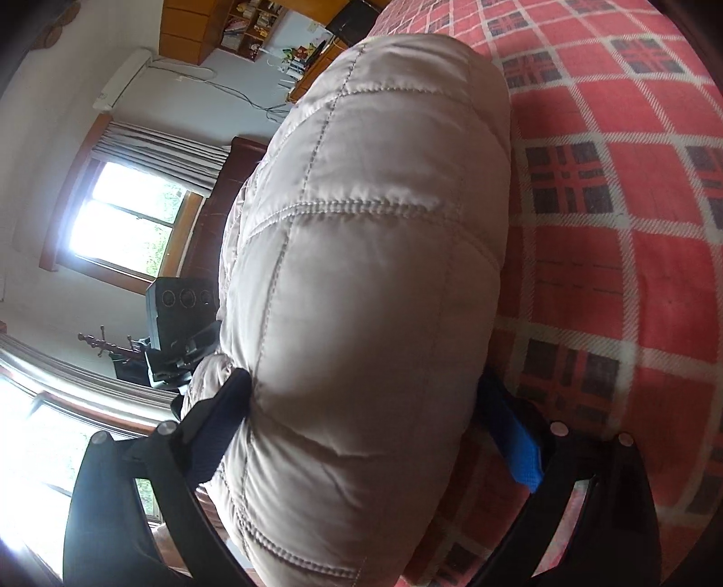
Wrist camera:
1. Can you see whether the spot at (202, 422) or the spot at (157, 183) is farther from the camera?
spot at (157, 183)
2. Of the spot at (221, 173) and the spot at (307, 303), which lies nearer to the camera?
spot at (307, 303)
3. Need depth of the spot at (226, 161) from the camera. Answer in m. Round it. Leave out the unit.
2.1
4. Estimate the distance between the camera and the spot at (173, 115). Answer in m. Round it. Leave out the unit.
1.8
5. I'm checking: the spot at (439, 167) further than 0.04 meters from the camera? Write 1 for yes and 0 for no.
1
